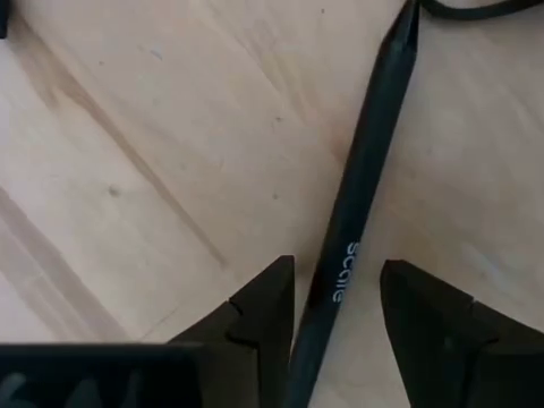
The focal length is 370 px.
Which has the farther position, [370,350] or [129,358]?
[370,350]

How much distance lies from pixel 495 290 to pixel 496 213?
0.023 metres

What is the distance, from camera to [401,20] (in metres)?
0.089

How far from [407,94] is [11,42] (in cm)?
12.2

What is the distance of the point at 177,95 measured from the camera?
11.1 cm

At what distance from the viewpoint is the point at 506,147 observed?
9.3 cm

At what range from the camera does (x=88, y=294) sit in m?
0.132

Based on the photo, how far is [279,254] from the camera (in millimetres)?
113

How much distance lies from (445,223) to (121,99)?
0.103 metres

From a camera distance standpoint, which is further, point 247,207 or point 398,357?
point 247,207

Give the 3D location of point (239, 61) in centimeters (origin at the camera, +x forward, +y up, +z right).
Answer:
(10.5, 4.1, -0.9)

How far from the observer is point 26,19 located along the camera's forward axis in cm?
11.8

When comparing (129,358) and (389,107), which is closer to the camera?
(129,358)

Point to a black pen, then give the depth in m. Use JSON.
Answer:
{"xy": [366, 183], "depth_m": 0.097}

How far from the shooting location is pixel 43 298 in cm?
13.7

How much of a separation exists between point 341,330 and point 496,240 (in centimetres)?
5.3

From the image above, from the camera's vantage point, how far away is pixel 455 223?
9.9 centimetres

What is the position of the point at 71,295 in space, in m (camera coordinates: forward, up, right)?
(0.134, -0.032, -0.070)
